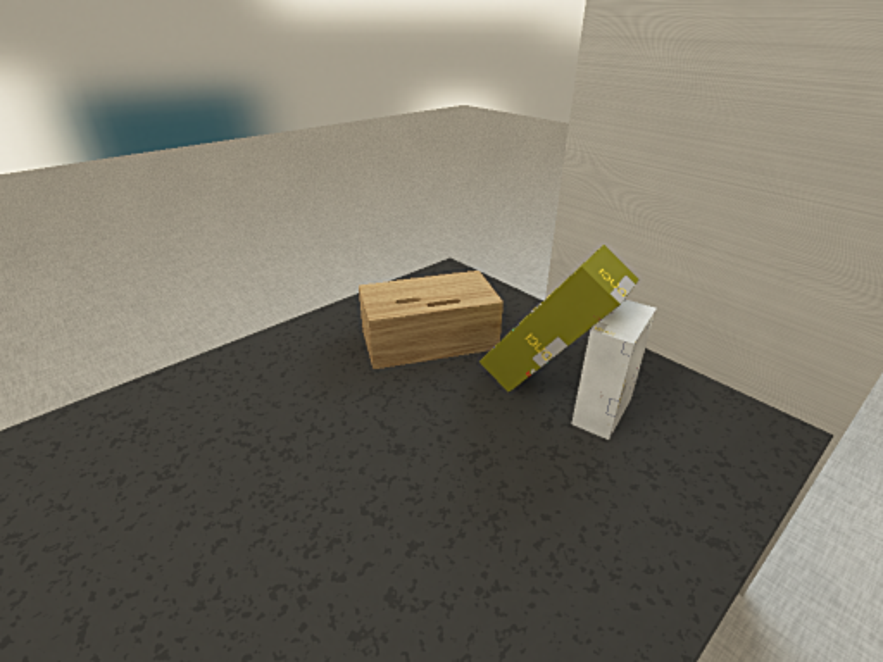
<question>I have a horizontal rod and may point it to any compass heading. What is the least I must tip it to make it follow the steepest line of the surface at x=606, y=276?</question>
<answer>34°</answer>
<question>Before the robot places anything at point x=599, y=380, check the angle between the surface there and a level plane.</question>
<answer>90°</answer>
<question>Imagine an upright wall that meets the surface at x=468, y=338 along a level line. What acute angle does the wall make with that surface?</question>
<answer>0°</answer>
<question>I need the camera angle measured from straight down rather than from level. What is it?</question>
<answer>57°</answer>
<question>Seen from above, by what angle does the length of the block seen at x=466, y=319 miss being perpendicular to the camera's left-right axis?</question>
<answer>74°</answer>
